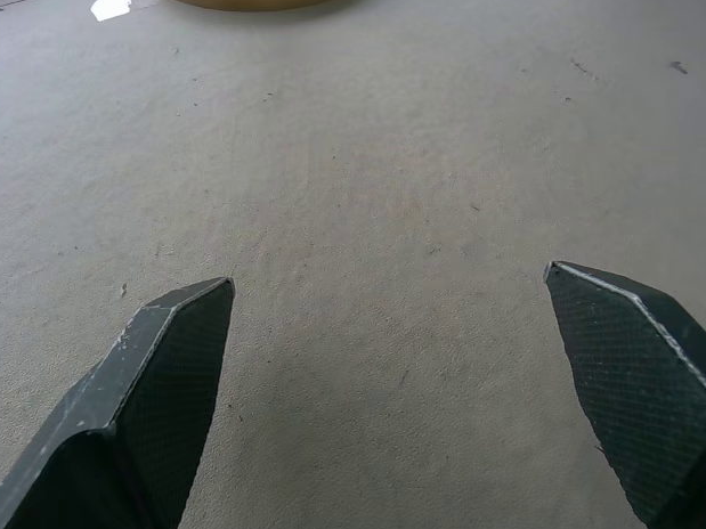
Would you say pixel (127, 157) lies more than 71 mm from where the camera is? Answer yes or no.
Yes
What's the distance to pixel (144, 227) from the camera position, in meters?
0.130 m
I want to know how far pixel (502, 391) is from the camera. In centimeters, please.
10.5 cm
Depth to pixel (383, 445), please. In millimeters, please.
98 mm
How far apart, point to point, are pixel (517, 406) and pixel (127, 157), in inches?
5.4 in
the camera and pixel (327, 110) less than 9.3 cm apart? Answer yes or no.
No
